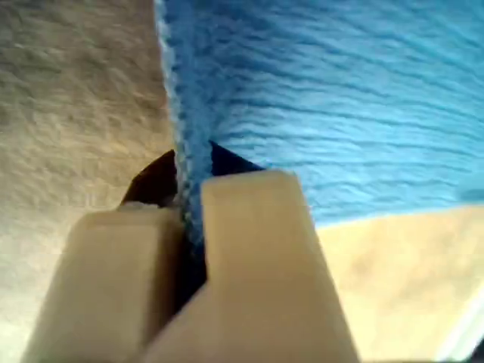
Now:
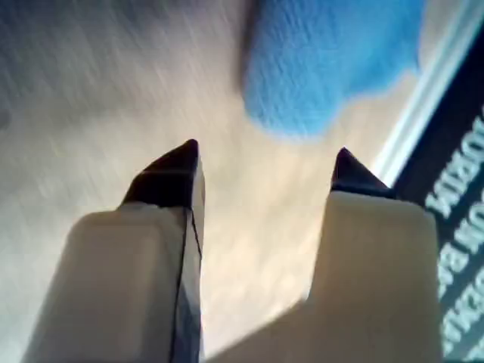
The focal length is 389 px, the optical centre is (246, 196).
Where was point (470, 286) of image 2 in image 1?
out of view
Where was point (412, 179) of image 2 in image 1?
out of view
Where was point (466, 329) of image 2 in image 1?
out of view
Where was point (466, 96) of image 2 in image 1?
out of view
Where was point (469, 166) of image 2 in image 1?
out of view
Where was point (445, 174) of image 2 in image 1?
out of view
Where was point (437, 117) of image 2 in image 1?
out of view
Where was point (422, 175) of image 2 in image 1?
out of view
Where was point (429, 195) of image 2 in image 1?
out of view
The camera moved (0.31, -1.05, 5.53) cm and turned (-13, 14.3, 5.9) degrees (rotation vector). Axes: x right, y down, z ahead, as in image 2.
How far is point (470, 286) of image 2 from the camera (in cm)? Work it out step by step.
Match in image 1: out of view, so can't triangulate
Depth ≈ 43.2 cm
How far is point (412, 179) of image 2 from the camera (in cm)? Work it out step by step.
Match in image 1: out of view, so can't triangulate
Depth ≈ 43.6 cm
